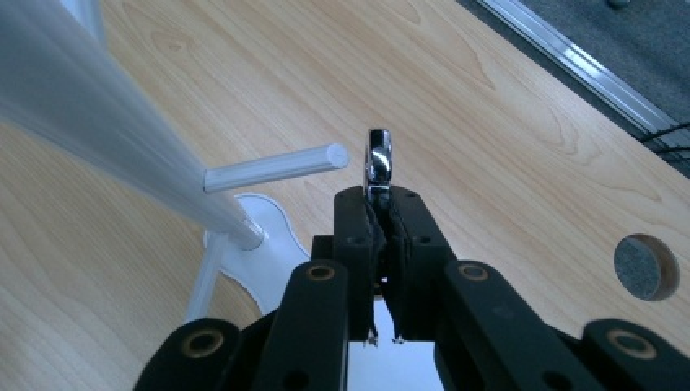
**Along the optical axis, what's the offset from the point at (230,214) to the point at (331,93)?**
5.1 inches

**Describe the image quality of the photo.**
Slightly soft and grainy

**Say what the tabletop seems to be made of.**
Wood or wood-look laminate

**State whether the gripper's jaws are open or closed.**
Nearly closed, gripping something

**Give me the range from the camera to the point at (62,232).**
9.7 inches

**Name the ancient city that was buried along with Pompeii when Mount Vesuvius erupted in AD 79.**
Herculaneum was also buried by the eruption of Mount Vesuvius in AD 79.

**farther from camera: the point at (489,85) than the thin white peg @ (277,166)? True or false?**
True

